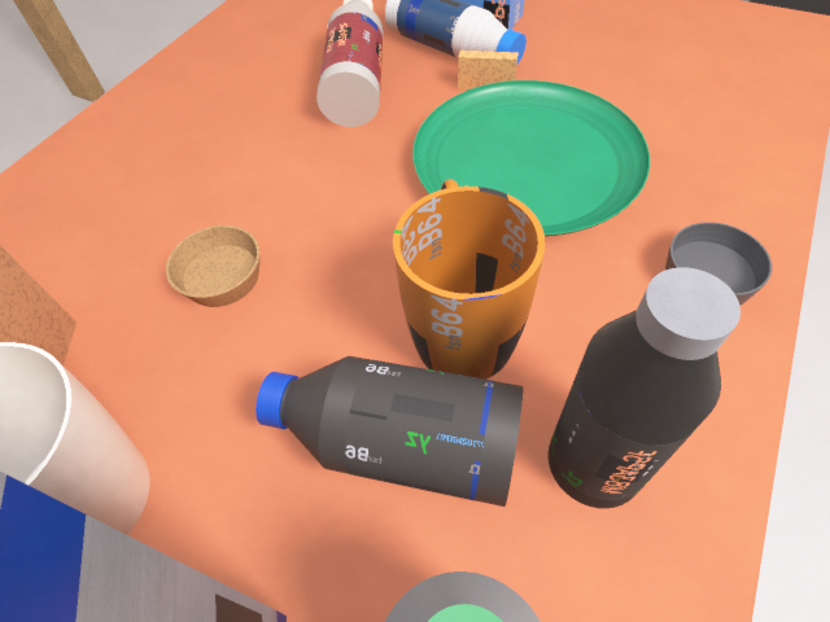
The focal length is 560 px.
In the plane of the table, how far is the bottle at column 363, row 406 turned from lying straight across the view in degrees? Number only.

13

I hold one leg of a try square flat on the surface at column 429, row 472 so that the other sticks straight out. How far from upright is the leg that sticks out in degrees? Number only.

63

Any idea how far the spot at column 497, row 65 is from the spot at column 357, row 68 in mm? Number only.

126

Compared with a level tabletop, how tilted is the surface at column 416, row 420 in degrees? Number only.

17

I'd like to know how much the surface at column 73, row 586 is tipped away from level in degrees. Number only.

90

